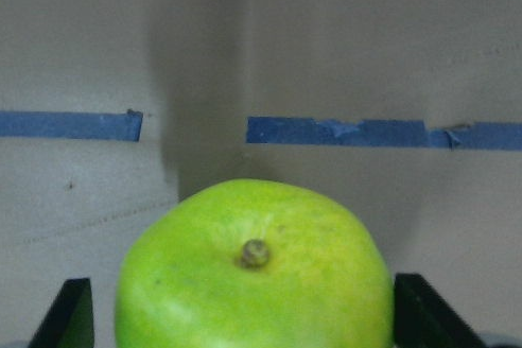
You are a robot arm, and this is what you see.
Operator: which way in the cam pic up or down so the jaws face the green apple at <258, 273>
Tell me briefly.
Robot: Up in the wrist-cam view.
Operator: Left/right offset of the green apple at <258, 273> with respect to the end effector? Tell me briefly.
Robot: Something like 3 millimetres to the right.
